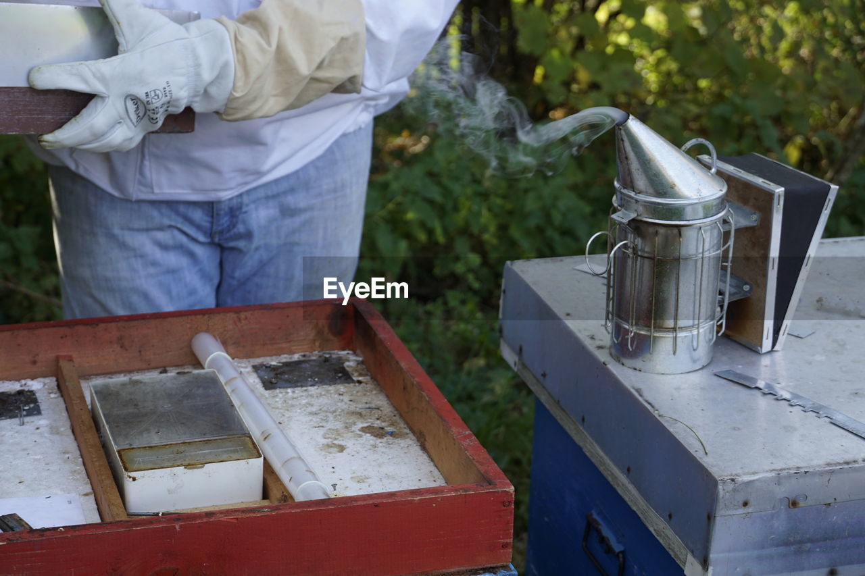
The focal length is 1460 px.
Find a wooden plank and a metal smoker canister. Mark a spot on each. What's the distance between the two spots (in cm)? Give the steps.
Wooden plank: at (422, 403), depth ≈ 149.2 cm
Metal smoker canister: at (664, 255), depth ≈ 143.9 cm
Gap in the image plane ≈ 28.3 cm
Depth gap = 149.2 - 143.9 = 5.3 cm
Straight-line distance = sqrt(gap in the image plane^2 + depth gap^2) = sqrt(28.3^2 + 5.3^2) = 28.8 cm
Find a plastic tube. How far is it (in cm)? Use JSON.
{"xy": [259, 422], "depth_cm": 146.8}
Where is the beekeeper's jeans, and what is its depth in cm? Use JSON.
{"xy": [211, 239], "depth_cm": 184.6}
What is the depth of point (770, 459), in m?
1.339
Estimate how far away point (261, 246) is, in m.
1.871
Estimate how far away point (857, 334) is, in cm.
160.3
